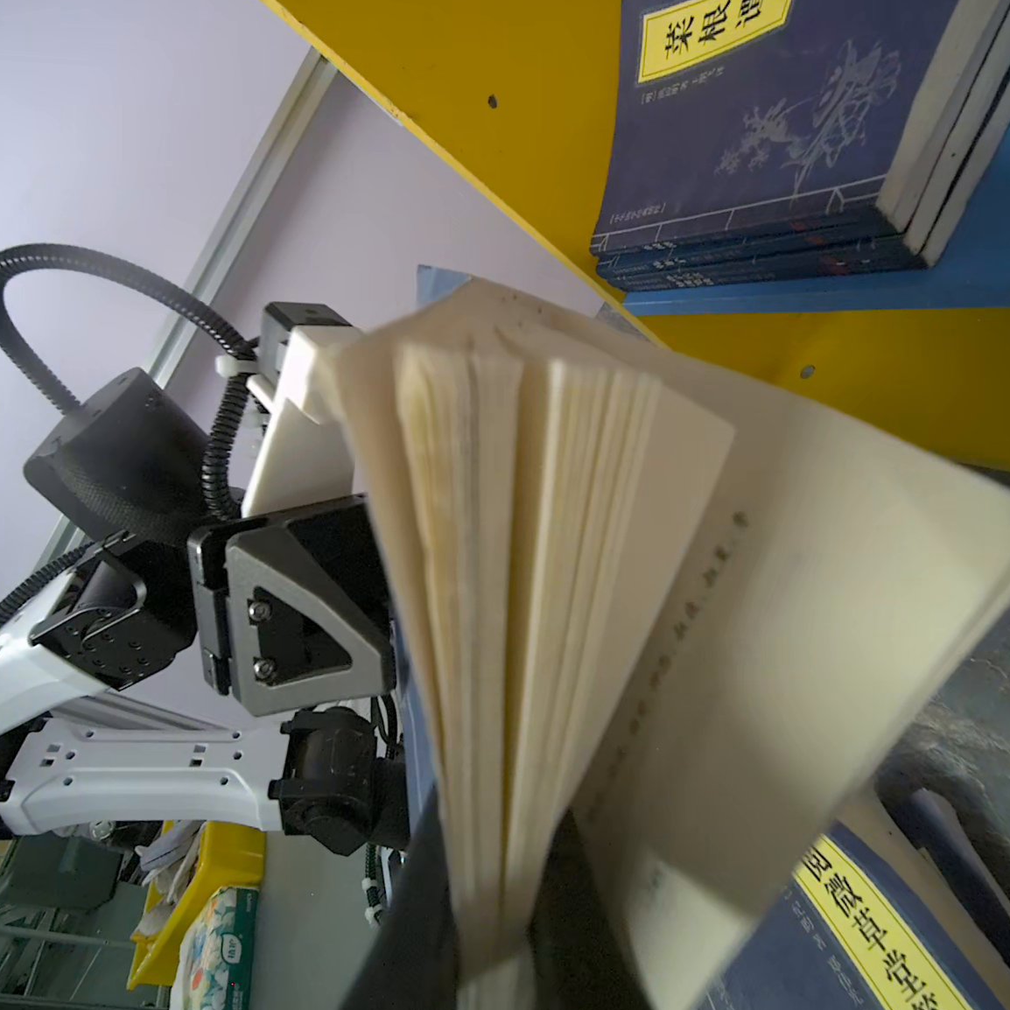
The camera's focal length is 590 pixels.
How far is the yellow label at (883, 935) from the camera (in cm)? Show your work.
Physical span ≈ 2.6 cm
Edges: (853, 960), (904, 920)
Apparent span = sqrt((904 - 853)^2 + (960 - 920)^2) = 65 px
Distance from the camera = focal length * physical span / apparent span = 590 * 2.6 / 65 = 23.6 cm
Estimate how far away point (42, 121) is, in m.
0.556
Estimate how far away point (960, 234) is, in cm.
20.4
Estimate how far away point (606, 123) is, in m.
0.344
